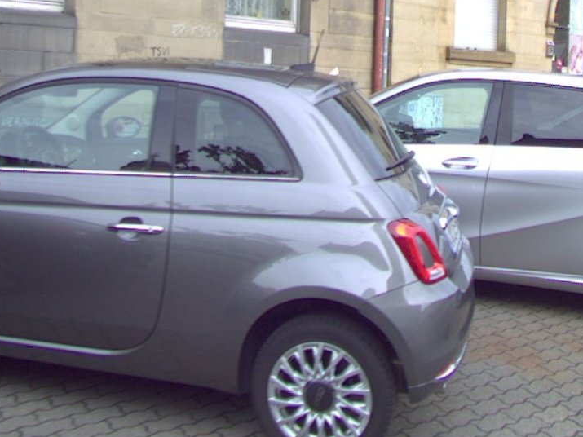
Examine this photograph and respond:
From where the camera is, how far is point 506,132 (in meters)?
5.27

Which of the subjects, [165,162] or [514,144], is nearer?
[165,162]

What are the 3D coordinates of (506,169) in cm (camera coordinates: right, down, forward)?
(141, -31, 529)

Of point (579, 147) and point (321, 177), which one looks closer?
point (321, 177)

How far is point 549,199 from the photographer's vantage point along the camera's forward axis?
5.26 m

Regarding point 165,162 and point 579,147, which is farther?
point 579,147

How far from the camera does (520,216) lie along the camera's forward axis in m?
5.31

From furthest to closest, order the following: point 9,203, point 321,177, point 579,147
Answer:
point 579,147
point 9,203
point 321,177

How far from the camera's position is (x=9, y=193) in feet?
11.4

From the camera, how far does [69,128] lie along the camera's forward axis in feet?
15.8

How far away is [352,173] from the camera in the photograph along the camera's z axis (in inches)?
128

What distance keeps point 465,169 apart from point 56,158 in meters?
2.78

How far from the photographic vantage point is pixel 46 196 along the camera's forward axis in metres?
3.44

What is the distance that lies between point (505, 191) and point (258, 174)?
255 centimetres

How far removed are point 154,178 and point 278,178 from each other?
20.1 inches

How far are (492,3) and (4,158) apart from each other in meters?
11.3

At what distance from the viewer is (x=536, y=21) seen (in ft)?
46.1

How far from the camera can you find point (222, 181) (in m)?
3.29

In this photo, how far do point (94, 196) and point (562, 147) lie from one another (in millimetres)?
3214

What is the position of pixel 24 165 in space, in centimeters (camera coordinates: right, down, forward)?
(-115, -22, 347)

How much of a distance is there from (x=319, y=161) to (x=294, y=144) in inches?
4.7

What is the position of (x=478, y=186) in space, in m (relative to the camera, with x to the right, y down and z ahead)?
(1.23, -0.21, 5.38)

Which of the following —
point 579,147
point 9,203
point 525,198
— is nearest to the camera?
point 9,203
